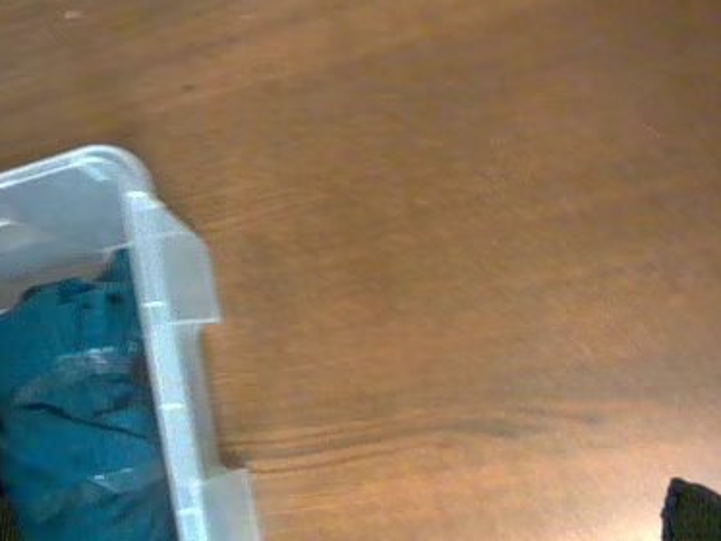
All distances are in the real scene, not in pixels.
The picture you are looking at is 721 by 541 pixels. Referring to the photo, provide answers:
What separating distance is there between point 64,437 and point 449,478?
239mm

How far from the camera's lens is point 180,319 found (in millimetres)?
390

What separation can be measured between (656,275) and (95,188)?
0.344 m

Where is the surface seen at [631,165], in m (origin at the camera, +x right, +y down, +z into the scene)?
(0.172, -0.067, 0.418)

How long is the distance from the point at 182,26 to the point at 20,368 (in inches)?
10.86

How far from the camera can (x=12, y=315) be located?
375 mm

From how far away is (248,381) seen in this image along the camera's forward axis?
1.405ft

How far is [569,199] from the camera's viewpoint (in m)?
0.420

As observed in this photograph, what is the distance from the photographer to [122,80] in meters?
0.472

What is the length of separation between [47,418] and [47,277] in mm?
138

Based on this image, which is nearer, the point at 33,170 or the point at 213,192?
the point at 33,170

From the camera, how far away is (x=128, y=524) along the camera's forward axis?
33.6 centimetres

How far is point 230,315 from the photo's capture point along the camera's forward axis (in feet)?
1.431

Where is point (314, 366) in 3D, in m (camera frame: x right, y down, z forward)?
(-0.032, 0.065, 0.424)

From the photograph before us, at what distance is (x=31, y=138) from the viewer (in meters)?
0.475

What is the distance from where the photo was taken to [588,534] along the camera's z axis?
390mm

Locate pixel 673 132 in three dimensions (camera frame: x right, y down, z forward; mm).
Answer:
(198, -88, 418)

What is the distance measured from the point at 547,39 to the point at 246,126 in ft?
0.703

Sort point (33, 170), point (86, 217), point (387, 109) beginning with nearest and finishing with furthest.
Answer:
1. point (33, 170)
2. point (86, 217)
3. point (387, 109)

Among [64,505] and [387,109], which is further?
[387,109]

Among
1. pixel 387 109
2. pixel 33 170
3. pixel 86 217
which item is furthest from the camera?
pixel 387 109

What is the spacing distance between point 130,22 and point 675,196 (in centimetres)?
40.8

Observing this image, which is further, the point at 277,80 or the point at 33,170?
the point at 277,80
